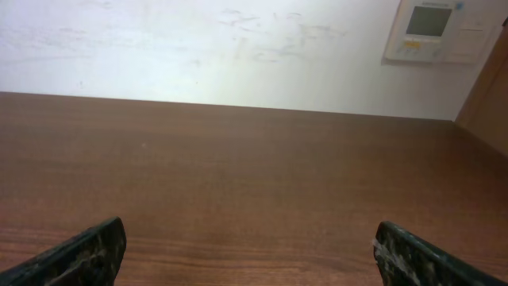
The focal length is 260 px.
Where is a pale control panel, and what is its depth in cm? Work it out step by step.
Pixel: (440, 29)
Opposite edges: (392, 28), (456, 32)
Size in the image = √((456 − 392)² + (32 − 28)²) = 64 px
Actual size ≈ 14.0 cm
Distance = focal length × actual size ÷ size in the image = 260 × 14.0 ÷ 64 = 56.9 cm
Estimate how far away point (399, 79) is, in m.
0.603
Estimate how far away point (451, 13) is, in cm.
52.4
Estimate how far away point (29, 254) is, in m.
0.258
